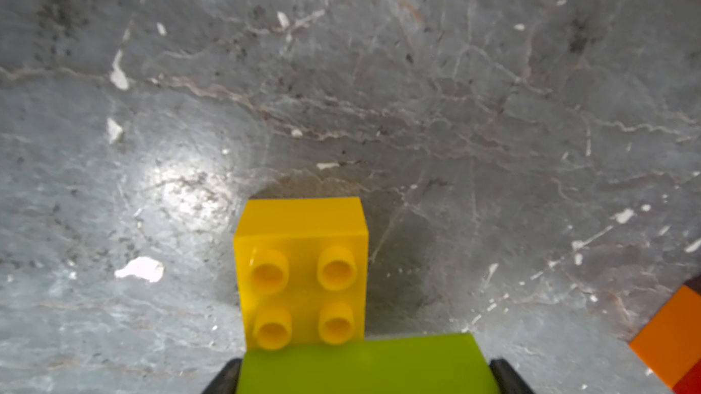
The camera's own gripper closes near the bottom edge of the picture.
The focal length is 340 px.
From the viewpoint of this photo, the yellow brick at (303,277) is 8.4 centimetres away.
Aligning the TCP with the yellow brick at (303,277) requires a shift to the left.
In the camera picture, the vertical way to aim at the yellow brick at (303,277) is up.
